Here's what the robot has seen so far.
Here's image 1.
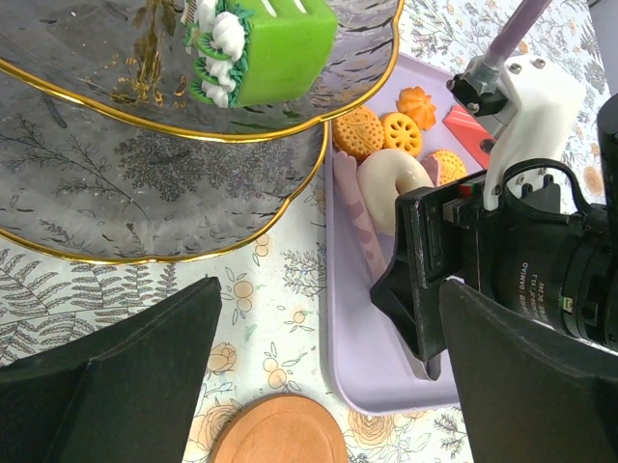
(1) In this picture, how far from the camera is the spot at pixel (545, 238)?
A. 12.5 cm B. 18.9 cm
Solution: B.
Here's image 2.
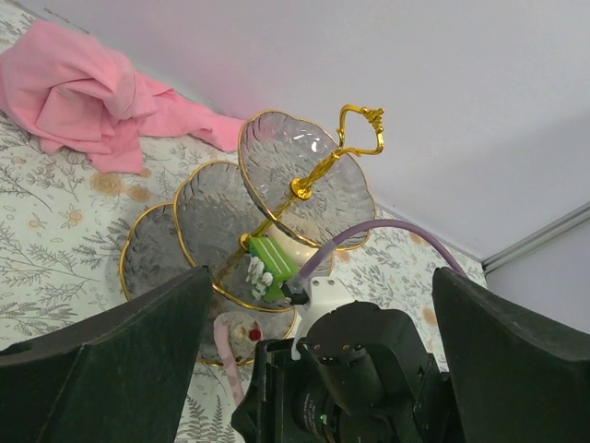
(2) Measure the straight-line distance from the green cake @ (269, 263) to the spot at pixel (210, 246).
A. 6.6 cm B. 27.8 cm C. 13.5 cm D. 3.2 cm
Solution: A.
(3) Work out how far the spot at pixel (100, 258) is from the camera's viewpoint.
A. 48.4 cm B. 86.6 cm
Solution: A.
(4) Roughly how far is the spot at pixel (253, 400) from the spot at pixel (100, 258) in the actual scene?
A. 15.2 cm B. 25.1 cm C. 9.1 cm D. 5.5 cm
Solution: B.
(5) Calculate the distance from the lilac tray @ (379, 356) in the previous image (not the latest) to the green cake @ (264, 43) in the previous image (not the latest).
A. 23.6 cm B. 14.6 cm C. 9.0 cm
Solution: A.
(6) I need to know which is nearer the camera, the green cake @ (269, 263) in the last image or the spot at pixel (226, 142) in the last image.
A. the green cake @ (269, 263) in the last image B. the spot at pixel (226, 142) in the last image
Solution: A.
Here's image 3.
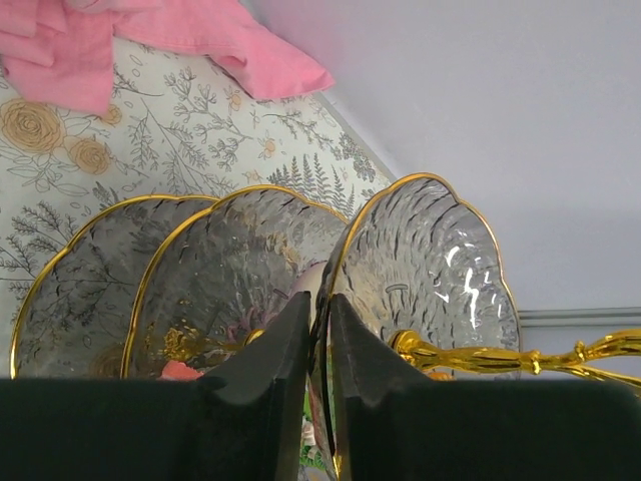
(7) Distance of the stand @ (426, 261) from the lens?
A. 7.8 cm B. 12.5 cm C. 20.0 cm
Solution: C.
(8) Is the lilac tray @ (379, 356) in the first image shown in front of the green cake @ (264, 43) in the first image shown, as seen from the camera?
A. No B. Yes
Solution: A.
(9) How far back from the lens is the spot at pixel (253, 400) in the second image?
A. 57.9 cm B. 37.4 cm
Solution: B.
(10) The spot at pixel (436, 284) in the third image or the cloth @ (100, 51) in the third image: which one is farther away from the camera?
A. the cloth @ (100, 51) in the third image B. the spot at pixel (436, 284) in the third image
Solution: A.
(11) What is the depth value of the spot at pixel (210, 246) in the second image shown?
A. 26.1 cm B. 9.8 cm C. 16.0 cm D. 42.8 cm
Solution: D.
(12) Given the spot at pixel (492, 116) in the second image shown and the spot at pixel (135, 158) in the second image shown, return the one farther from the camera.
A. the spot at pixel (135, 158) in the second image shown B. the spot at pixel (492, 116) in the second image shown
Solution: B.
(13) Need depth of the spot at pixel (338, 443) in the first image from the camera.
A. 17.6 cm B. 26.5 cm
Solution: B.
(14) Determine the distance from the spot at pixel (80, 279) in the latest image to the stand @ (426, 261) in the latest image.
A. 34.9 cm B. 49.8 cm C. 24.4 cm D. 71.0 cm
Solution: C.
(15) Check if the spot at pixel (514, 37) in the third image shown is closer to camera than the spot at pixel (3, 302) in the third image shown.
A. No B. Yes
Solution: A.
